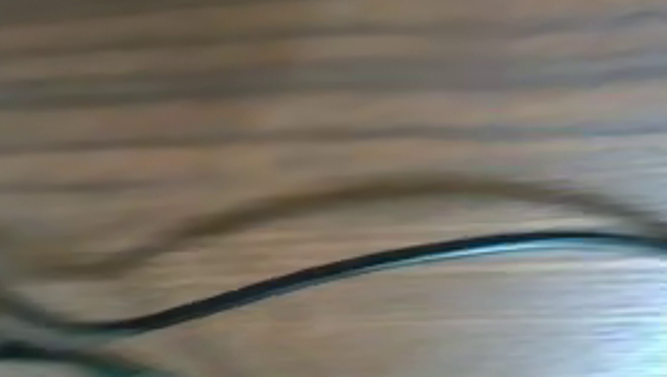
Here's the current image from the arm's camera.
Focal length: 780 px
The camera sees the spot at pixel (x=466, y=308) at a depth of 6.7 inches.
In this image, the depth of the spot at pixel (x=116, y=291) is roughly 6.8 inches.
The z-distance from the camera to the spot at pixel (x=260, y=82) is 6.2 inches.
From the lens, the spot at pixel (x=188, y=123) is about 6.4 inches away.
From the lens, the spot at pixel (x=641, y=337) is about 6.7 inches away.
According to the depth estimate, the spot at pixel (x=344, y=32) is 6.1 inches from the camera.
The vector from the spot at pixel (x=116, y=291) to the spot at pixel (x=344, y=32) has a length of 3.0 inches.
